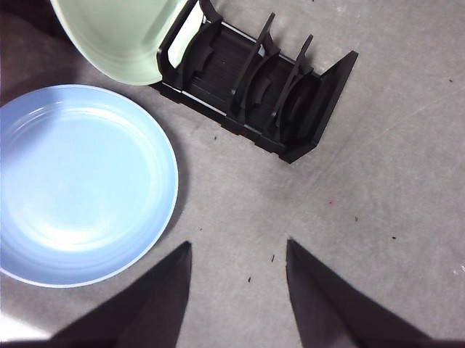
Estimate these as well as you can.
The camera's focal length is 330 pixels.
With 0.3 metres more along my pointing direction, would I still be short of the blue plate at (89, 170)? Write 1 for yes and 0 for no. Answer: 0
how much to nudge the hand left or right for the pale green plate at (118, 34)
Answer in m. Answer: 0.117 metres to the left.
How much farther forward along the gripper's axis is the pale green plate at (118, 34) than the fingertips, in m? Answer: ~0.246 metres.
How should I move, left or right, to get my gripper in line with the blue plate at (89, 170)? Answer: Left.
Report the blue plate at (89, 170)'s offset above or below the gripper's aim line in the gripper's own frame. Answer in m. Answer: 0.050 metres down.
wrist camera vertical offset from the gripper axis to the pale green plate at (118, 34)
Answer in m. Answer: 0.082 metres up.
